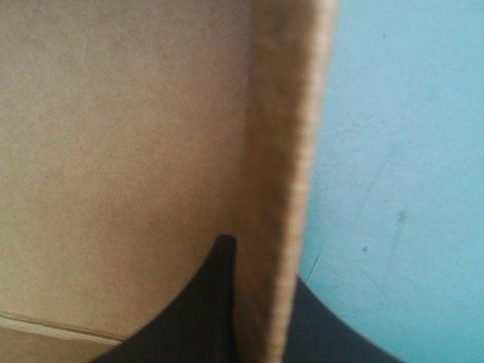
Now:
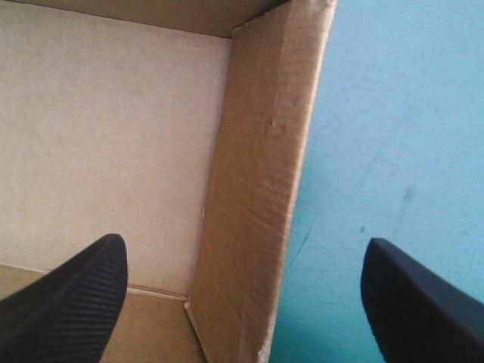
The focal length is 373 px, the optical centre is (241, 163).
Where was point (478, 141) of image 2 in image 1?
[455, 170]
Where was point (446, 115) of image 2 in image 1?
[425, 149]
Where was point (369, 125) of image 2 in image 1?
[362, 161]
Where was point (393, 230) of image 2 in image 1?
[391, 249]
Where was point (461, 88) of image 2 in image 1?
[436, 127]
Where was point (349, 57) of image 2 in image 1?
[341, 108]
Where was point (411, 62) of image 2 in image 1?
[391, 109]
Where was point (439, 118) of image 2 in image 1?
[419, 152]
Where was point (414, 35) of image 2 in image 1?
[391, 88]
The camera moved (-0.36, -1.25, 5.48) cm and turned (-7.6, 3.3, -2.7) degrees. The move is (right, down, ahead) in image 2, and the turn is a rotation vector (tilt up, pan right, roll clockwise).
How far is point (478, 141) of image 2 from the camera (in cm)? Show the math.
Match in image 1: (455, 170)
Lens distortion: small
Without the rotation = (455, 170) rotated by (7.6, -3.3, 2.7) degrees = (429, 130)
Shift in x = 429 - 478 = -49 px
Pixels from centre = 429 - 241 = 188 px
Depth = (focal length × move right - pixels from centre × move ahead) / shift = (373 × (-0.36) - 188 × 5.48) / (-49) = (-134.28 - 1030.24) / (-49) = -1164.52 / (-49) = 23.8 cm
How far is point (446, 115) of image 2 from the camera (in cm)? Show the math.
Match in image 1: (425, 149)
Lens distortion: small
Without the rotation = (425, 149) rotated by (7.6, -3.3, 2.7) degrees = (403, 108)
Shift in x = 403 - 446 = -43 px
Pixels from centre = 403 - 241 = 162 px
Depth = (focal length × move right - pixels from centre × move ahead) / shift = (373 × (-0.36) - 162 × 5.48) / (-43) = (-134.28 - 887.76) / (-43) = -1022.04 / (-43) = 23.8 cm
